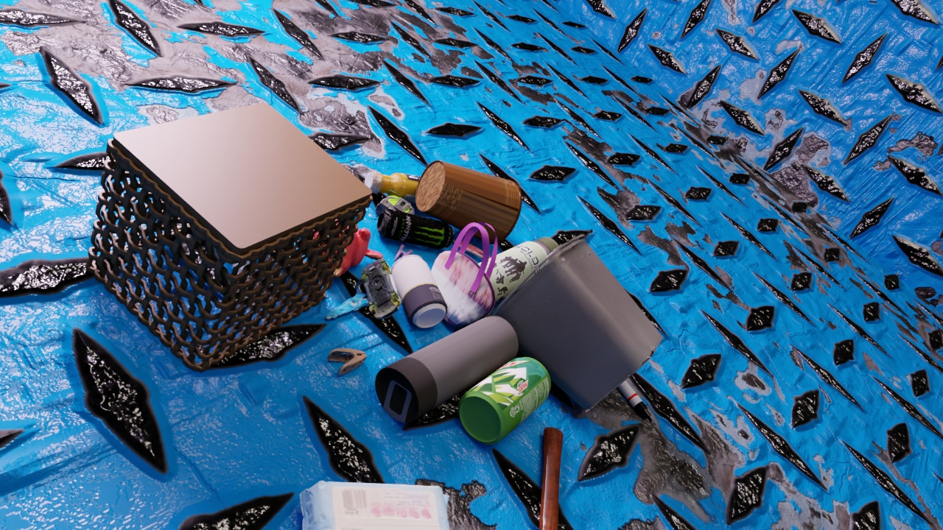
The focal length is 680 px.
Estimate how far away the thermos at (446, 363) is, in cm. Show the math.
Opposite edges: (381, 403), (516, 333)
Actual size parallel to the image plane ~ 22.5 cm
Size in pixels = sqrt((516 - 381)**2 + (403 - 333)**2) = 152 px
Depth = focal length * actual size / size in pixels = 680 * 22.5 / 152 = 100.7 cm
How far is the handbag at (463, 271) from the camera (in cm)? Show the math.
Opposite edges: (469, 223), (461, 327)
Actual size parallel to the image plane ~ 17.1 cm
Size in pixels = sqrt((469 - 461)**2 + (327 - 223)**2) = 104 px
Depth = focal length * actual size / size in pixels = 680 * 17.1 / 104 = 111.8 cm
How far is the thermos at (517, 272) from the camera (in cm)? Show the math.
Opposite edges: (493, 299), (557, 243)
Actual size parallel to the image plane ~ 15.6 cm
Size in pixels = sqrt((557 - 493)**2 + (299 - 243)**2) = 85 px
Depth = focal length * actual size / size in pixels = 680 * 15.6 / 85 = 124.8 cm
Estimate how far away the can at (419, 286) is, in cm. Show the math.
Opposite edges: (401, 256), (434, 326)
Actual size parallel to the image plane ~ 12.7 cm
Size in pixels = sqrt((434 - 401)**2 + (326 - 256)**2) = 77 px
Depth = focal length * actual size / size in pixels = 680 * 12.7 / 77 = 112.2 cm
